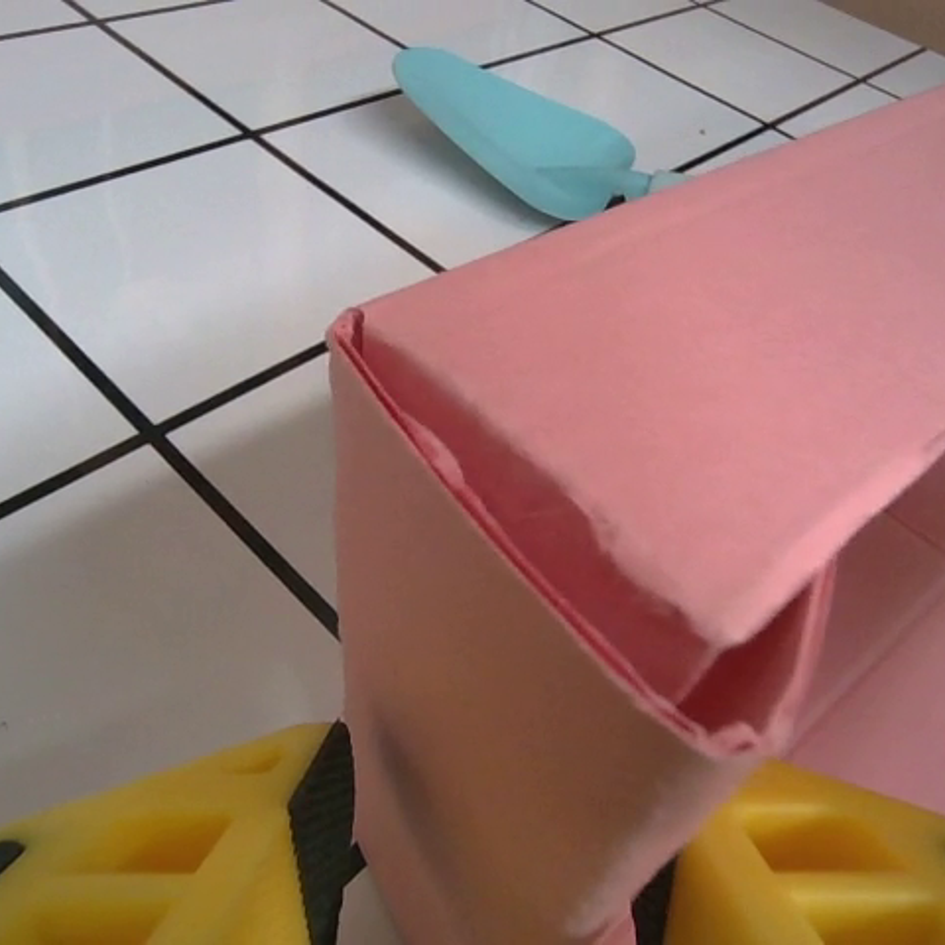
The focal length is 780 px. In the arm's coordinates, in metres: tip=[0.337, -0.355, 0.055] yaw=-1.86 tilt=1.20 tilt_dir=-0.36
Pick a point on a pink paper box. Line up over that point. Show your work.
Pink paper box: at (682, 453)
Going straight down, the gripper lands at: (486, 760)
Error right in the picture ≈ 0.005 m
Error up in the picture ≈ 0.003 m
Picture right, in the arm's axes = (cos(yaw), sin(yaw)) = (cos(-1.86), sin(-1.86)) = (-0.285, -0.958)
Picture up, in the arm's axes = (-sin(yaw), cos(yaw)) = (0.958, -0.285)
Move = error right × picture right + error up × picture up = 0.005 × (-0.285, -0.958) + 0.003 × (0.958, -0.285) = (0.001, -0.006) m
New position = tip + move = (0.337, -0.355) + (0.001, -0.006) = (0.338, -0.361) m
Distance to move = √(0.001² + (-0.006)²) = 0.006 m
Already lined up (within 0.02 m)? 0.006 < 0.02, so yes
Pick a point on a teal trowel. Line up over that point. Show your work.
Teal trowel: at (550, 152)
Going straight down, the gripper lands at: (486, 760)
Error right in the picture ≈ 0.029 m
Error up in the picture ≈ 0.228 m
Picture right, in the arm's axes = (cos(yaw), sin(yaw)) = (cos(-1.86), sin(-1.86)) = (-0.285, -0.958)
Picture up, in the arm's axes = (-sin(yaw), cos(yaw)) = (0.958, -0.285)
Move = error right × picture right + error up × picture up = 0.029 × (-0.285, -0.958) + 0.228 × (0.958, -0.285) = (0.210, -0.093) m
New position = tip + move = (0.337, -0.355) + (0.210, -0.093) = (0.547, -0.448) m
Distance to move = √(0.210² + (-0.093)²) = 0.230 m
Already lined up (within 0.02 m)? 0.230 ≥ 0.02, so no
